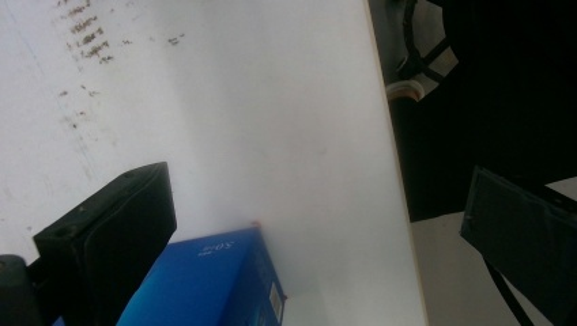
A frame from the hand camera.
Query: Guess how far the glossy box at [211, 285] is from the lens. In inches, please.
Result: 9.0 in
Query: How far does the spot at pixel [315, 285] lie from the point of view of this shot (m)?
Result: 0.321 m
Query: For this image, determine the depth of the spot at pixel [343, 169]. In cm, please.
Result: 27.8 cm
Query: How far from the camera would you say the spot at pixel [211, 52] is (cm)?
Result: 25.8 cm
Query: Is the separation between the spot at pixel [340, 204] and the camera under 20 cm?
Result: no
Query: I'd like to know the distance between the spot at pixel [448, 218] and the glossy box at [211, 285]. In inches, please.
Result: 39.9 in
